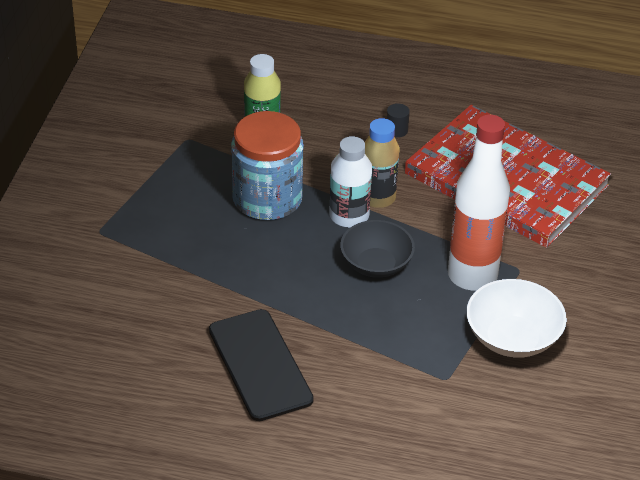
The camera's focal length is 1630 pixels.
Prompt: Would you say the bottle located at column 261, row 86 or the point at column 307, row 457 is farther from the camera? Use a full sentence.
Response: Of the bottle located at column 261, row 86 and the point at column 307, row 457, the one farther from the camera is the bottle located at column 261, row 86.

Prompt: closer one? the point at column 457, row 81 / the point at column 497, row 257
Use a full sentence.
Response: Of the point at column 457, row 81 and the point at column 497, row 257, the lower depth value goes to the point at column 497, row 257.

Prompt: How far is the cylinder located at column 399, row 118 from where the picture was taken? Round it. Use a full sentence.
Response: The distance from the camera to the cylinder located at column 399, row 118 is 2.1 m.

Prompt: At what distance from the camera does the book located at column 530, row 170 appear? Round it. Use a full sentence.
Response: The range from the camera to the book located at column 530, row 170 is 2.0 m.

